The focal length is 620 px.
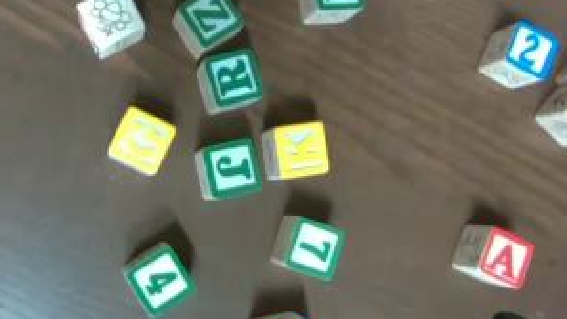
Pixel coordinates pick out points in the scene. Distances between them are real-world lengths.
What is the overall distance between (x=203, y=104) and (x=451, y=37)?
0.576 ft

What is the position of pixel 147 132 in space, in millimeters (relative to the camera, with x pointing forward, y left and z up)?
(344, 77, 15)

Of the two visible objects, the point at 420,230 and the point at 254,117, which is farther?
the point at 420,230

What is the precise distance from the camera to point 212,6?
1.183 feet

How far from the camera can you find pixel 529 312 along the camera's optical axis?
1.442 ft

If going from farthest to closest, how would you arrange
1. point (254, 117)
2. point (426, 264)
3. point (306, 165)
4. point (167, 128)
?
1. point (426, 264)
2. point (254, 117)
3. point (306, 165)
4. point (167, 128)

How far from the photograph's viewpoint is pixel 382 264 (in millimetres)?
413

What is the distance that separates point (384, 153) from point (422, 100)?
0.148ft

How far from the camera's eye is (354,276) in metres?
0.407

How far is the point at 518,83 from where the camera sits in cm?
43.2

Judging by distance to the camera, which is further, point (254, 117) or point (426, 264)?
point (426, 264)

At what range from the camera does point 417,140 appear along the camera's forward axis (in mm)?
425

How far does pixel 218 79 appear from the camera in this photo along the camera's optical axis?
35.9 centimetres

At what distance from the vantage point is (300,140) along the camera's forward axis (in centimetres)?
37.0

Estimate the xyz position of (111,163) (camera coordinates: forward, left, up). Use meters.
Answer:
(0.367, 0.104, -0.003)

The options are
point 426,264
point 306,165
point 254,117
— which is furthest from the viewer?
point 426,264

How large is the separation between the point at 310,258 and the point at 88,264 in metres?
0.130

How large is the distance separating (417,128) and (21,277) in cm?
26.6

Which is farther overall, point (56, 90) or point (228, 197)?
point (228, 197)

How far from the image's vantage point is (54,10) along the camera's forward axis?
362mm

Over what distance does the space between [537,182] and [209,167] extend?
229 millimetres

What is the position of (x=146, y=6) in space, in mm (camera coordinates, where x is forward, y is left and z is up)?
(379, 86, 96)

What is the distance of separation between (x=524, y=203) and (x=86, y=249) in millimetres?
287
